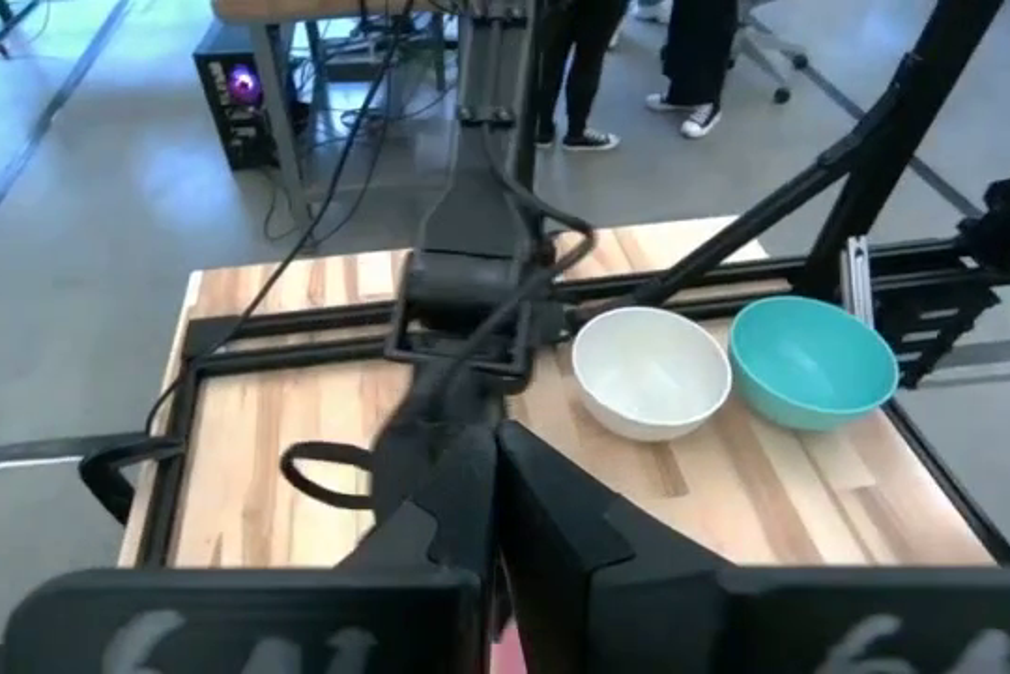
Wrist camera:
Consider the white top bowl seen at (649, 362). Is the turquoise bowl seen at (812, 358) to its right or its left in the image?
right

Is the white top bowl seen at (649, 362) skinnier than 200 mm?
yes

